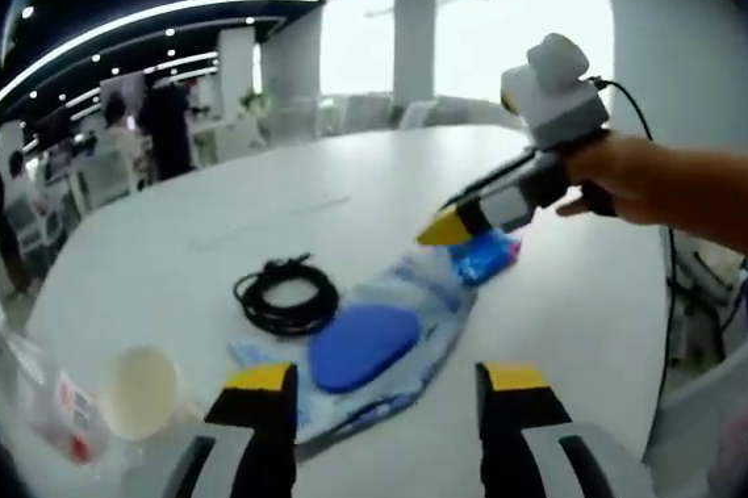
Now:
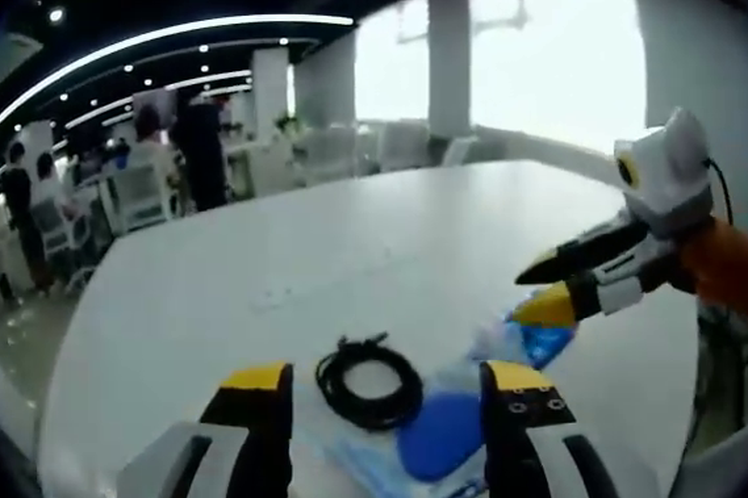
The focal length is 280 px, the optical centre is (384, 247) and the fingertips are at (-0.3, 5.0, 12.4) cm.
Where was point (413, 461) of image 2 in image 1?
[322, 373]
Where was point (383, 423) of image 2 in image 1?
[293, 330]
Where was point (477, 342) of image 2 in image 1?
[402, 260]
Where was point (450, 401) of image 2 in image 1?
[364, 313]
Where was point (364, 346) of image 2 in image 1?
[287, 265]
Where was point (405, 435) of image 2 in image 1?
[316, 346]
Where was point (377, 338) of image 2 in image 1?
[301, 258]
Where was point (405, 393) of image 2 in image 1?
[317, 302]
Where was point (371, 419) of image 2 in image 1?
[282, 327]
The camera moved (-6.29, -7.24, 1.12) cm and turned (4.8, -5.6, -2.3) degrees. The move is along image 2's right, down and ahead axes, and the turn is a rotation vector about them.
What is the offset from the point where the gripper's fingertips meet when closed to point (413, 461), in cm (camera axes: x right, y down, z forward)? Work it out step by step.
Match in image 1: (322, 373)
Lens distortion: too large to triangulate
Estimated depth ≈ 18.8 cm
Right of the camera ≈ 2.5 cm
Down from the camera ≈ 18.4 cm
Offset = (right, down, depth) − fingertips = (2.5, 18.4, 18.8) − (-0.3, 5.0, 12.4) = (2.8, 13.4, 6.4) cm
Between the fingers? no
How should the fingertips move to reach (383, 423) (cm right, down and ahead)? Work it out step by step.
Match in image 1: (293, 330)
Lens distortion: too large to triangulate
Estimated depth ≈ 22.3 cm
Right of the camera ≈ -0.2 cm
Down from the camera ≈ 16.4 cm
Offset = (right, down, depth) − fingertips = (-0.2, 16.4, 22.3) − (-0.3, 5.0, 12.4) = (0.1, 11.4, 9.9) cm
Between the fingers? no
